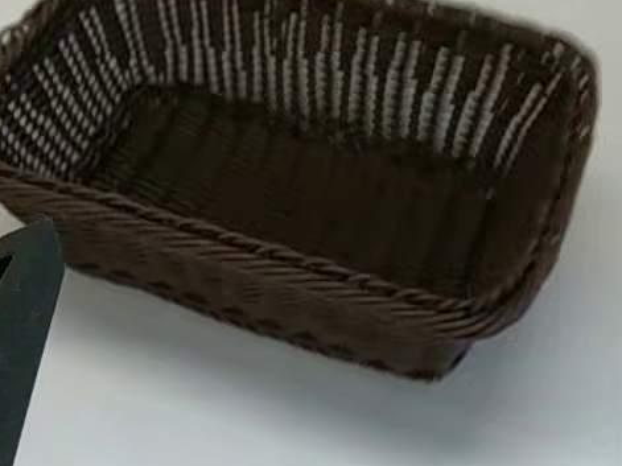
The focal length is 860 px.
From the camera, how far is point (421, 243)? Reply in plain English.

From the lens, point (421, 243) is about 18.5 in away.

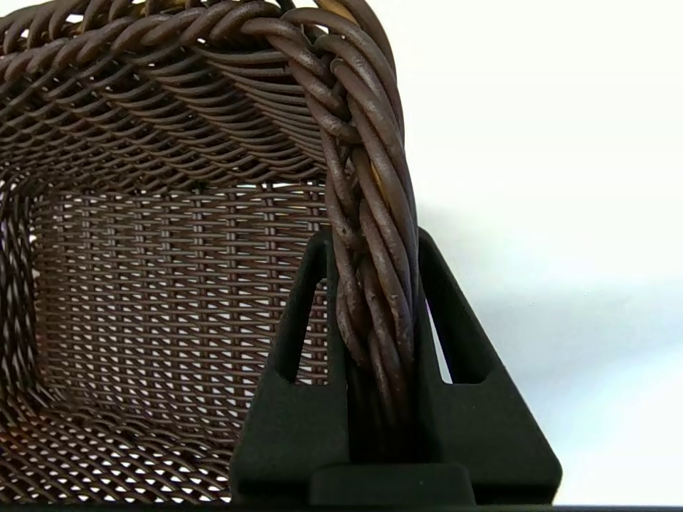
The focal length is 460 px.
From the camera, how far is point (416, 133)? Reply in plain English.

From the lens, point (416, 133) is about 13.7 in away.

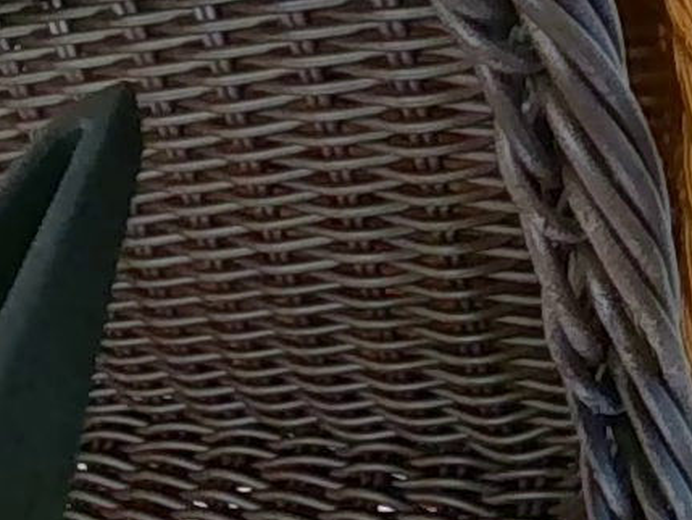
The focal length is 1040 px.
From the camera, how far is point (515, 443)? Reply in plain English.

From the lens, point (515, 443) is about 11.8 in away.

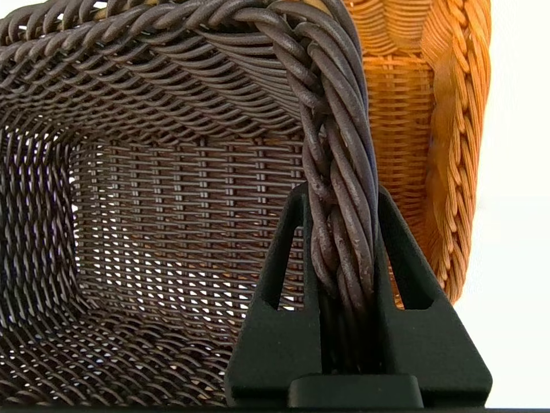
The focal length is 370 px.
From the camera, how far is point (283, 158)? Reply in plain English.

From the lens, point (283, 158) is about 8.3 in away.

